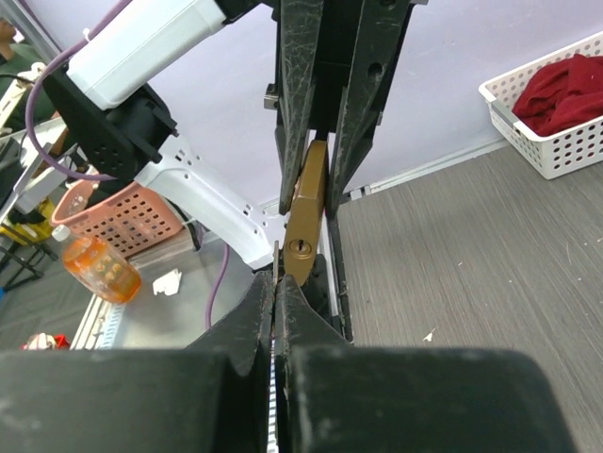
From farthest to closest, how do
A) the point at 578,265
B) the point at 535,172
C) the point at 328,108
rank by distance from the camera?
the point at 535,172, the point at 578,265, the point at 328,108

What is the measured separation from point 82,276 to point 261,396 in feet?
2.766

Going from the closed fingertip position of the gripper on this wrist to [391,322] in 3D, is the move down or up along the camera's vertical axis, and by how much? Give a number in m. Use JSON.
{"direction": "down", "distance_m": 0.112}

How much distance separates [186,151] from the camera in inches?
18.57

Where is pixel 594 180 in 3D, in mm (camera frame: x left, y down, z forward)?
(-411, -64, 590)

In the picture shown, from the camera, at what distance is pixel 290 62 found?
0.212 meters

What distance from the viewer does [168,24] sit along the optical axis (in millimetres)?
328

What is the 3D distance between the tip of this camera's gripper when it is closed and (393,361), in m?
0.117

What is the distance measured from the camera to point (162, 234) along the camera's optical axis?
3.121 feet

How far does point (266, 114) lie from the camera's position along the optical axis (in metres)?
0.761

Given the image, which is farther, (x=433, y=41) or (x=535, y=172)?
(x=433, y=41)

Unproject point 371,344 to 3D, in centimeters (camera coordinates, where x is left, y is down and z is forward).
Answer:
(-9.4, 16.0, 55.4)

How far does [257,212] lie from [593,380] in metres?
0.405

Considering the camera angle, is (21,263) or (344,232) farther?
(21,263)

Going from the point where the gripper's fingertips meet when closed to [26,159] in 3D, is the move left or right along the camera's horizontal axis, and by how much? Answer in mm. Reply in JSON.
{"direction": "left", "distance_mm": 352}

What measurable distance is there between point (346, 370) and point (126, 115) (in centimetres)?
43.7

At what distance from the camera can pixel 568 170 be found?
2.003 feet

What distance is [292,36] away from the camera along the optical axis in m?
0.208

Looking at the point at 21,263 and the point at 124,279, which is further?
the point at 21,263

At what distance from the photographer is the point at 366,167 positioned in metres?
0.851

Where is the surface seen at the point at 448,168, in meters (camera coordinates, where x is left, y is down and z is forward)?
(-0.260, -0.102, 0.735)

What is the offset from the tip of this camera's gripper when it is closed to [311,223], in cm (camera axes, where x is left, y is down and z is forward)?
(-1.5, -2.1, 5.0)

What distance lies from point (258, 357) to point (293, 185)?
0.512 ft

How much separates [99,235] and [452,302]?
30.15 inches

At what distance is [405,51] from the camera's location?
0.700 metres

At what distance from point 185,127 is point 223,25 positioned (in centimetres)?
47.8

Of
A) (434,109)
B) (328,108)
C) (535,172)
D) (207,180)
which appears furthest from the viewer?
(434,109)
